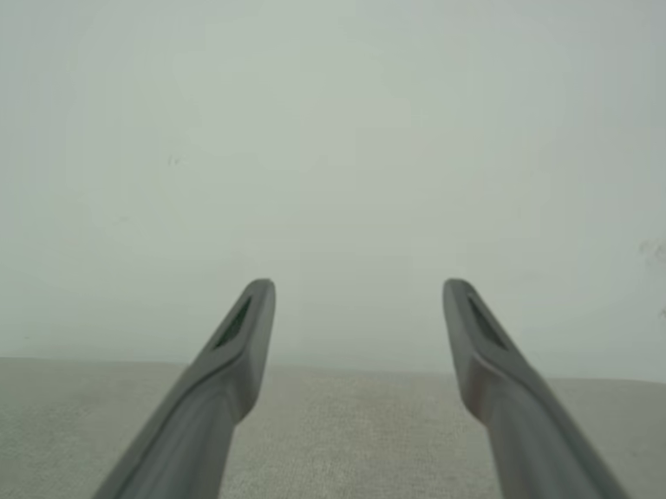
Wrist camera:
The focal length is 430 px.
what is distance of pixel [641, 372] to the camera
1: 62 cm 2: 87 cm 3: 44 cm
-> 1: 62 cm
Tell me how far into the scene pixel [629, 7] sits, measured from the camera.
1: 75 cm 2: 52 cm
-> 2: 52 cm
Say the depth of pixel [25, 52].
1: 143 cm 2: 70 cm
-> 2: 70 cm
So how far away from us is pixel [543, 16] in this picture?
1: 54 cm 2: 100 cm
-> 1: 54 cm
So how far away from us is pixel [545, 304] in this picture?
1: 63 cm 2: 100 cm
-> 1: 63 cm
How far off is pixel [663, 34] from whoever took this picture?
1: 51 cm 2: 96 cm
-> 1: 51 cm
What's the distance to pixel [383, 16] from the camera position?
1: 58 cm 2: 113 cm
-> 1: 58 cm
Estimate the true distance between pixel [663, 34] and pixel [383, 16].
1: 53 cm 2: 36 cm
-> 2: 36 cm
